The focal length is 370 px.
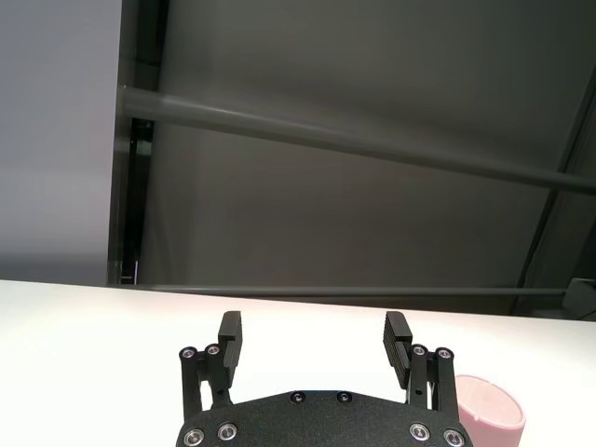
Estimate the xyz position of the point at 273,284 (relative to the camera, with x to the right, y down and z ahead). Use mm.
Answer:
(-59, 169, 1006)

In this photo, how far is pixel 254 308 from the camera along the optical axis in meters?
0.474

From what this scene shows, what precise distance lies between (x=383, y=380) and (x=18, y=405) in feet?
1.051

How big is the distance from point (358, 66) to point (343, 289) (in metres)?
0.556

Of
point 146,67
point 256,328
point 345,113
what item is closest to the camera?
point 256,328

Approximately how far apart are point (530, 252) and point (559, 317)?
317mm

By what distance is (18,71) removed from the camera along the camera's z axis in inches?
15.82

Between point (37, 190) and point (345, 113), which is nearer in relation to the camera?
point (37, 190)

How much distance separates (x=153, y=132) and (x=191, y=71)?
0.531ft

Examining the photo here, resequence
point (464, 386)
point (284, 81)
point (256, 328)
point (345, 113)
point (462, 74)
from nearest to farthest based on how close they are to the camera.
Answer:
point (464, 386)
point (256, 328)
point (284, 81)
point (345, 113)
point (462, 74)

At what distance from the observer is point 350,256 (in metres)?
1.060

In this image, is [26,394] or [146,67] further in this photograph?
[146,67]

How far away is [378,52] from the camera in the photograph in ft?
3.002

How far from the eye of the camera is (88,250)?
1.594 feet

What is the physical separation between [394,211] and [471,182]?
0.925ft

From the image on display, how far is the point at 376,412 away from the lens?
0.344 feet

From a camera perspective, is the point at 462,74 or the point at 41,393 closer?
the point at 41,393

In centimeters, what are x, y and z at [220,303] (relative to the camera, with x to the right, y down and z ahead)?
(-9.7, 10.4, 47.4)

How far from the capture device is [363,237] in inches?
41.43

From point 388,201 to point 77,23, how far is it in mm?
833

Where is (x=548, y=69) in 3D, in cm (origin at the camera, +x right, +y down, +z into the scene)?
(77.4, -46.8, 110.1)

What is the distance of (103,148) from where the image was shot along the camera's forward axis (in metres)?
0.453

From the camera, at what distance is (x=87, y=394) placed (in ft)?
0.953
